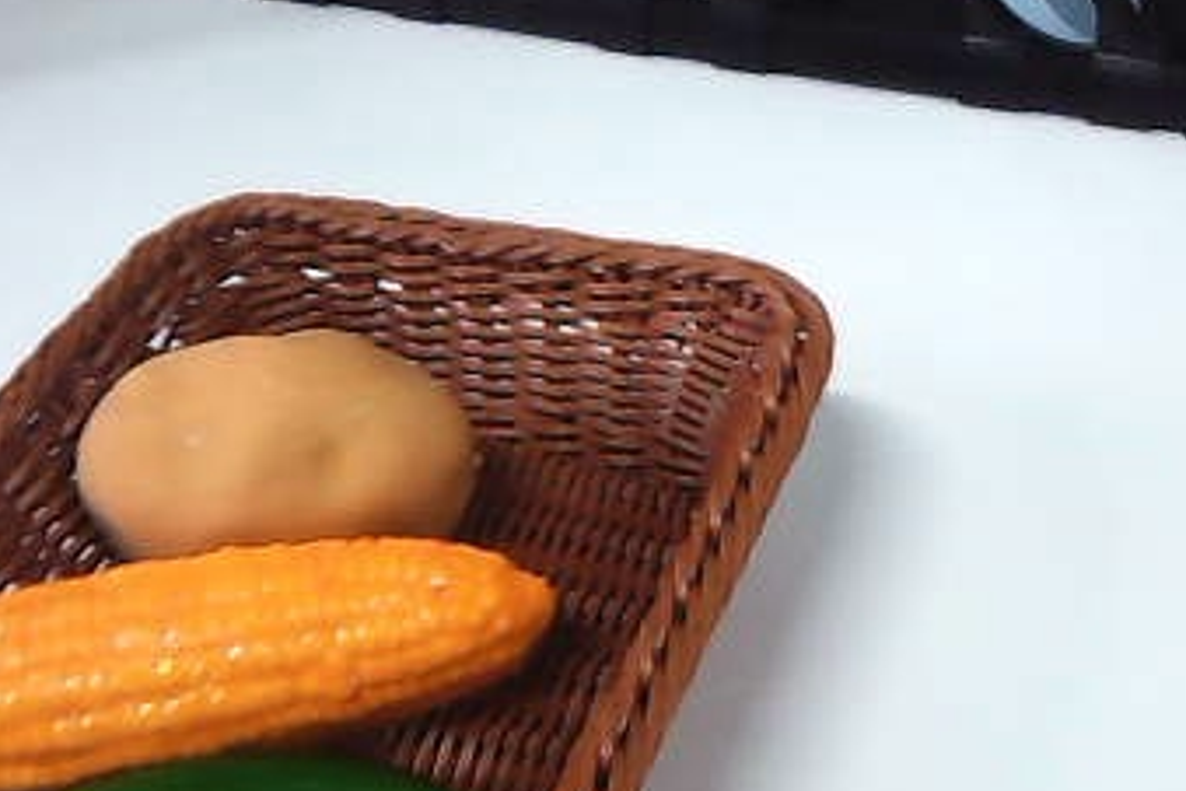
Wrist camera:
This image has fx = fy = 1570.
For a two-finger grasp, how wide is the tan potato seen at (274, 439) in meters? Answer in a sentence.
The span of the tan potato seen at (274, 439) from edge to edge is 0.048 m.
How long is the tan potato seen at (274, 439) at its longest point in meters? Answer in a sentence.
The overall length of the tan potato seen at (274, 439) works out to 0.090 m.
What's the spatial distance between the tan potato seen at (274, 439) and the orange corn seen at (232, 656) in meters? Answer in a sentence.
The straight-line distance between the tan potato seen at (274, 439) and the orange corn seen at (232, 656) is 0.052 m.
